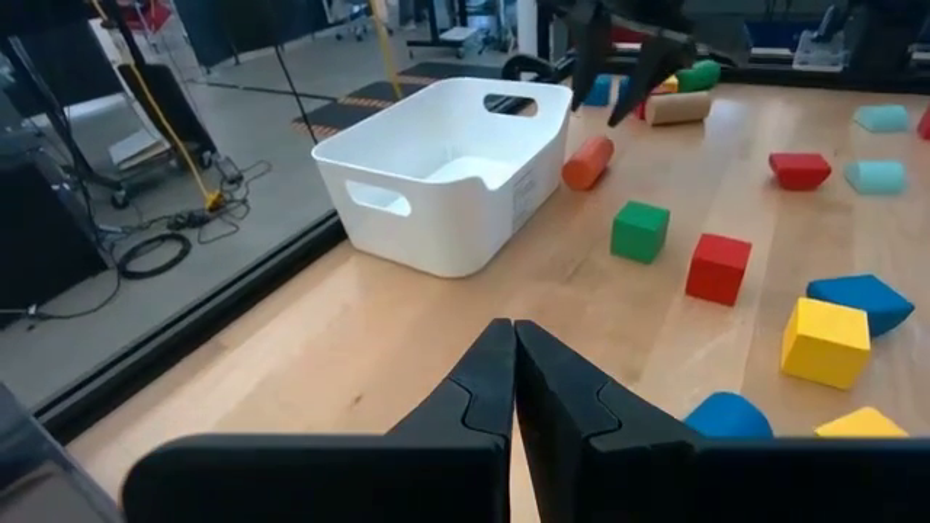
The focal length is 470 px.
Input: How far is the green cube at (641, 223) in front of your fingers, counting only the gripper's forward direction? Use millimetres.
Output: around 215 mm
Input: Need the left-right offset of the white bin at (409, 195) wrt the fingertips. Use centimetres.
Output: 4.8 cm left
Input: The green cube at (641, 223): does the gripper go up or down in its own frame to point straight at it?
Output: down
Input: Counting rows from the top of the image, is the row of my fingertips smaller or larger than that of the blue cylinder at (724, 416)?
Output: smaller
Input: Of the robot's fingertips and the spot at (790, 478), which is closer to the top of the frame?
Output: the robot's fingertips
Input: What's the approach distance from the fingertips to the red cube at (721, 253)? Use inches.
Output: around 6.9 in
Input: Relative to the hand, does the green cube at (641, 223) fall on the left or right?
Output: right
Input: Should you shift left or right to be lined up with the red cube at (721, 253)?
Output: right
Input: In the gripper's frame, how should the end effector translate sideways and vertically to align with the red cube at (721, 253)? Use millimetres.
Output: 143 mm right, then 35 mm down
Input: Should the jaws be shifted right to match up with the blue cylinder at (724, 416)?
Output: yes
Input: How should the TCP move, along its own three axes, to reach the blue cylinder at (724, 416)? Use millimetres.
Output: 98 mm right, then 72 mm down, then 68 mm forward
